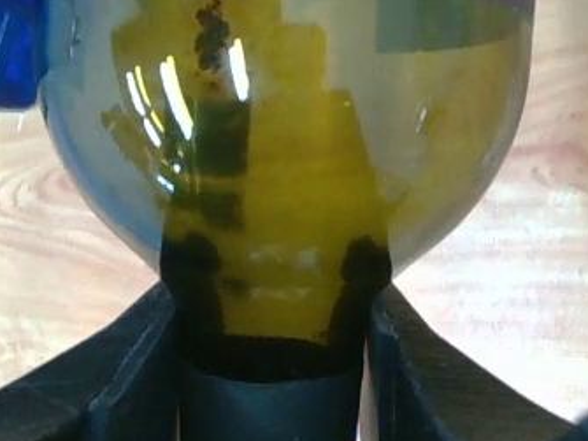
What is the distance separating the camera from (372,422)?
0.117 meters

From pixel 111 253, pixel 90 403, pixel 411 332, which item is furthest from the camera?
pixel 111 253

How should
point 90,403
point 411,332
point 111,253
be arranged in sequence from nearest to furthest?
point 90,403, point 411,332, point 111,253

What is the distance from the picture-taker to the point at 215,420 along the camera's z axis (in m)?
0.111

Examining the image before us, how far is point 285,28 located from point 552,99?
17.5cm

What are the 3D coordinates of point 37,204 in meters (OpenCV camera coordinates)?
(-0.129, -0.008, 0.383)

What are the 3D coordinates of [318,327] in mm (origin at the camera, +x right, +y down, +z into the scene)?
(4, 16, 113)

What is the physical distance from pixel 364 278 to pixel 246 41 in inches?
1.56

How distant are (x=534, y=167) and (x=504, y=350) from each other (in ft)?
0.211

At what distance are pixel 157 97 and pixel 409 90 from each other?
0.110 ft

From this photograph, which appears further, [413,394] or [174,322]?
[174,322]

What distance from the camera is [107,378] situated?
0.092 metres

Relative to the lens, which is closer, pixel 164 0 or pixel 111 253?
pixel 164 0

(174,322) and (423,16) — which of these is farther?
(174,322)

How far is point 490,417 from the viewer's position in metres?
0.078

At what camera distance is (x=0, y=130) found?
0.393 metres

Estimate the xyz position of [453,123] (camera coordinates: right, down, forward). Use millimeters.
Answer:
(23, -14, 105)

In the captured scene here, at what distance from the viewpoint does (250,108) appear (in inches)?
3.82

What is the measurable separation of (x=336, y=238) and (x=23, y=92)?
0.985 feet

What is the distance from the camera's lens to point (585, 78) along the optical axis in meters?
0.239

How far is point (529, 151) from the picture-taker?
251 millimetres

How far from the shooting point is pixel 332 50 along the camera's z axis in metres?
0.095
